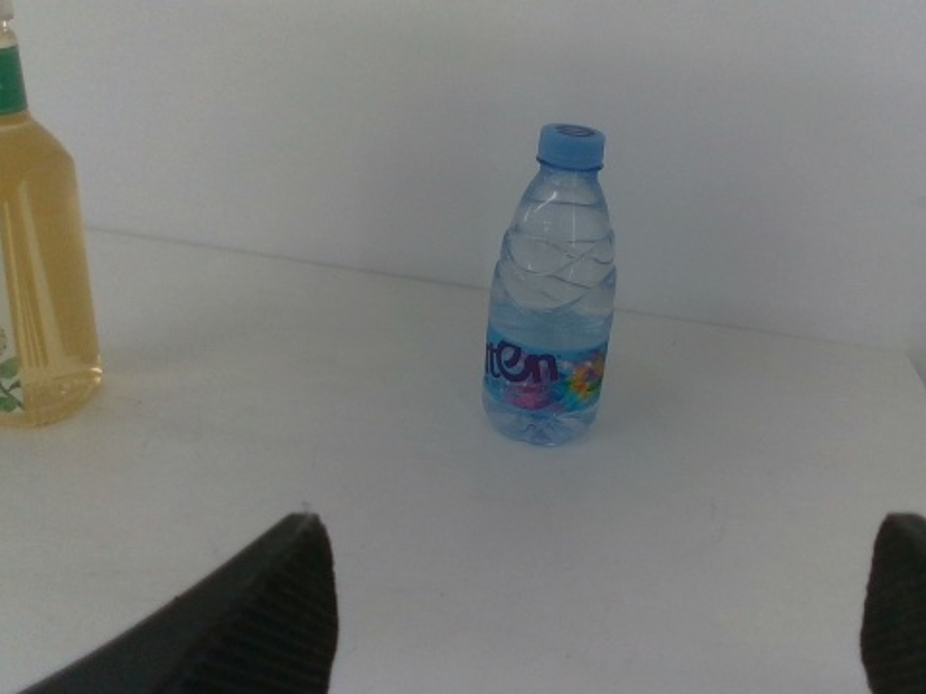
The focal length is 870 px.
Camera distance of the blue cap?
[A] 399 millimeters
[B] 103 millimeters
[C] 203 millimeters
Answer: [A]
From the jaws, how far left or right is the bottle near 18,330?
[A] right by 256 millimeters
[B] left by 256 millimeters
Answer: [B]
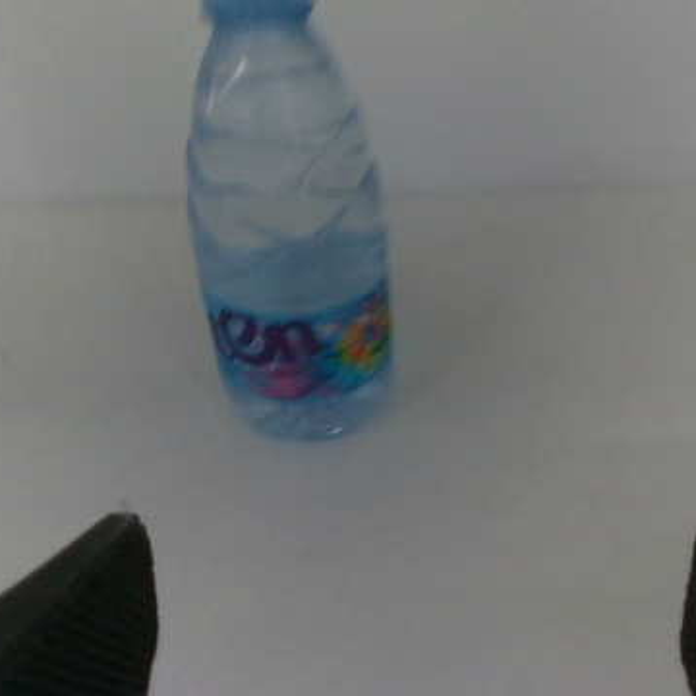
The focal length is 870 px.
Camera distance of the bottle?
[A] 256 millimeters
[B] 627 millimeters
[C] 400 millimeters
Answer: [A]
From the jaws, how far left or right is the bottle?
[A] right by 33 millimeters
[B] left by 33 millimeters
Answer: [B]
